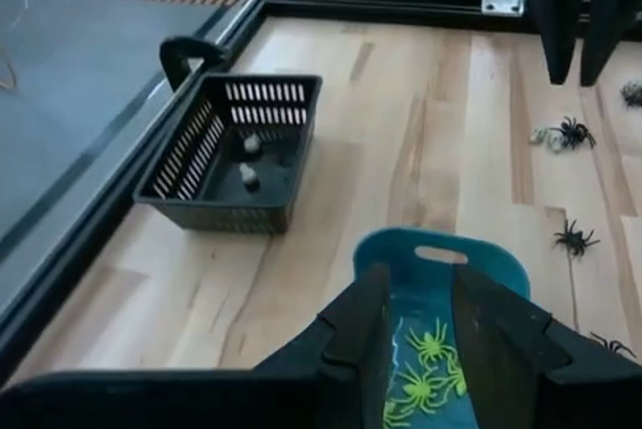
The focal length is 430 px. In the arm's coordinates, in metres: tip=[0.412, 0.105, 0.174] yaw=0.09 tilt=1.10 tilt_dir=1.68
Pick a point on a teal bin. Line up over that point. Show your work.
Teal bin: at (427, 413)
Spot straight below the gripper: below the image
Error right in the image ≈ 0.009 m
Error up in the image ≈ 0.020 m
Image right, in the arm's axes = (cos(yaw), sin(yaw)) = (cos(0.09), sin(0.09)) = (0.996, 0.090)
Image up, in the arm's axes = (-sin(yaw), cos(yaw)) = (-0.090, 0.996)
Move = error right × image right + error up × image up = 0.009 × (0.996, 0.090) + 0.020 × (-0.090, 0.996) = (0.007, 0.021) m
Target = tip + move = (0.412, 0.105) + (0.007, 0.021) = (0.419, 0.126) m
Length of the move = √(0.007² + 0.021²) = 0.022 m
Lined up before the move (within 0.02 m)? 0.022 ≥ 0.02, so no
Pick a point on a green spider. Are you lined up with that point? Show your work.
Green spider: at (430, 346)
Spot straight below the gripper: below the image
Error right in the image ≈ 0.012 m
Error up in the image ≈ 0.060 m
Image right, in the arm's axes = (cos(yaw), sin(yaw)) = (cos(0.09), sin(0.09)) = (0.996, 0.090)
Image up, in the arm's axes = (-sin(yaw), cos(yaw)) = (-0.090, 0.996)
Move = error right × image right + error up × image up = 0.012 × (0.996, 0.090) + 0.060 × (-0.090, 0.996) = (0.007, 0.061) m
Target = tip + move = (0.412, 0.105) + (0.007, 0.061) = (0.419, 0.166) m
Length of the move = √(0.007² + 0.061²) = 0.061 m
Lined up (within 0.02 m)? 0.061 ≥ 0.02, so no
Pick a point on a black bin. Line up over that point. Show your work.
Black bin: at (243, 104)
Spot straight below the gripper: below the image
Error right in the image ≈ -0.149 m
Error up in the image ≈ 0.286 m
Image right, in the arm's axes = (cos(yaw), sin(yaw)) = (cos(0.09), sin(0.09)) = (0.996, 0.090)
Image up, in the arm's axes = (-sin(yaw), cos(yaw)) = (-0.090, 0.996)
Move = error right × image right + error up × image up = -0.149 × (0.996, 0.090) + 0.286 × (-0.090, 0.996) = (-0.174, 0.271) m
Target = tip + move = (0.412, 0.105) + (-0.174, 0.271) = (0.238, 0.376) m
Length of the move = √((-0.174)² + 0.271²) = 0.322 m
Lined up before the move (within 0.02 m)? 0.322 ≥ 0.02, so no
